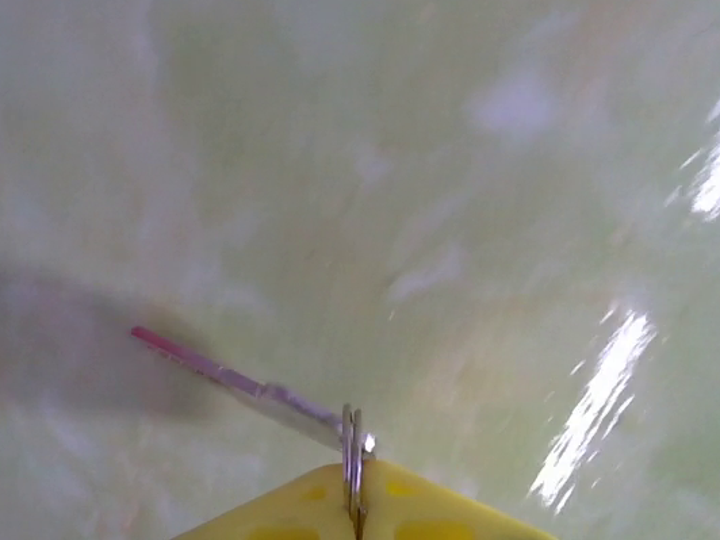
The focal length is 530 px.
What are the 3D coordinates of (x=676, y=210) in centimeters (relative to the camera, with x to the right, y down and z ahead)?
(4.4, -0.8, 7.4)

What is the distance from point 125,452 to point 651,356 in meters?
0.112

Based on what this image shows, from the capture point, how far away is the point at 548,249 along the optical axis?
80mm

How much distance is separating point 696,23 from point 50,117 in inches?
3.71

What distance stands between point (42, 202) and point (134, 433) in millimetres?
55

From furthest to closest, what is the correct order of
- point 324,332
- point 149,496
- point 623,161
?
1. point 149,496
2. point 324,332
3. point 623,161

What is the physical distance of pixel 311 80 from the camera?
76 mm

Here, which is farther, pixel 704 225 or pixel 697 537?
pixel 697 537

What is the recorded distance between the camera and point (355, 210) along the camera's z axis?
0.083m

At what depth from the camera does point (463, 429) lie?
0.325 ft

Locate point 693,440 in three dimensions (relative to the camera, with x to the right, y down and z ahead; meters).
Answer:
(0.057, 0.029, 0.091)

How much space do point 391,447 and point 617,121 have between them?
0.231 feet

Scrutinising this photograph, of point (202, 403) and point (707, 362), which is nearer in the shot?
point (707, 362)

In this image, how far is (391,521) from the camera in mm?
70

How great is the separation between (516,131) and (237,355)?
64 millimetres

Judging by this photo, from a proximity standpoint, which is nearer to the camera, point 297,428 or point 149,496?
point 297,428

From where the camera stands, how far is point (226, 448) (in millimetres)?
114

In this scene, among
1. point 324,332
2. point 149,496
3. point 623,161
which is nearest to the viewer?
point 623,161

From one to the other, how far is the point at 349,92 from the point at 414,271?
0.097 feet

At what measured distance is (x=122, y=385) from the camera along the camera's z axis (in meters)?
0.111

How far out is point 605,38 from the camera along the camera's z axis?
0.067 meters

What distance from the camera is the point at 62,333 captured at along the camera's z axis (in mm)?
108

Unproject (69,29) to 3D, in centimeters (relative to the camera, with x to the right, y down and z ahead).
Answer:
(-4.4, -3.6, 7.9)
